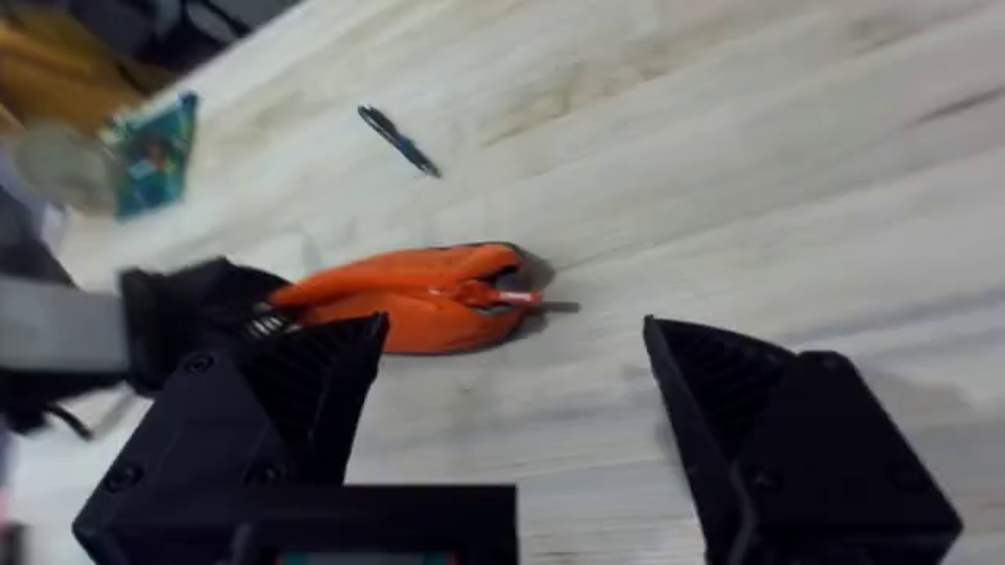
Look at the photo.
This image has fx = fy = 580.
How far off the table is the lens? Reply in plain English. The camera is at 0.400 metres.
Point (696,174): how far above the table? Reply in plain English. It's 0.000 metres up.
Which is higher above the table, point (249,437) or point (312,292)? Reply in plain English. It's point (249,437).
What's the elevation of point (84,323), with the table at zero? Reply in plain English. Its height is 0.206 metres.
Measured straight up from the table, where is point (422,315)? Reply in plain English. It's 0.070 metres up.
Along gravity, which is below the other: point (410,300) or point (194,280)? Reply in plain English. It's point (410,300).
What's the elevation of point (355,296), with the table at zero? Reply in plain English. Its height is 0.077 metres.
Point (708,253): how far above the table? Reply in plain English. It's 0.000 metres up.
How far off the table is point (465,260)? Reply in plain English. Its height is 0.064 metres.
